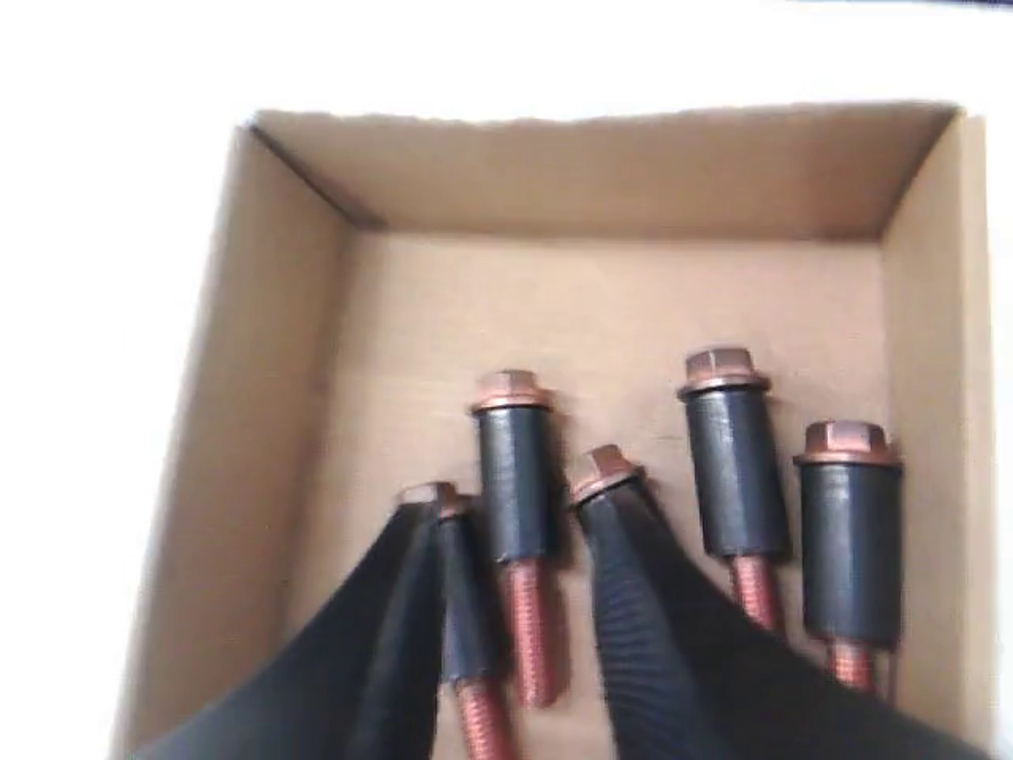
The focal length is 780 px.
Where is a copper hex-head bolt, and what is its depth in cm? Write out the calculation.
Location: (512, 412)
Edges: (506, 371), (549, 702)
Span in pixels = sqrt((549 - 506)**2 + (702 - 371)**2) = 334 px
Real span ~ 6.9 cm
Distance = focal length * real span / span in pixels = 780 * 6.9 / 334 = 16.1 cm
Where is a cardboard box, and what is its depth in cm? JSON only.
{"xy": [402, 257], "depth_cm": 20.4}
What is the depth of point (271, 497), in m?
0.185
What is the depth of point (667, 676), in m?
0.081
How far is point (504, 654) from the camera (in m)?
0.164
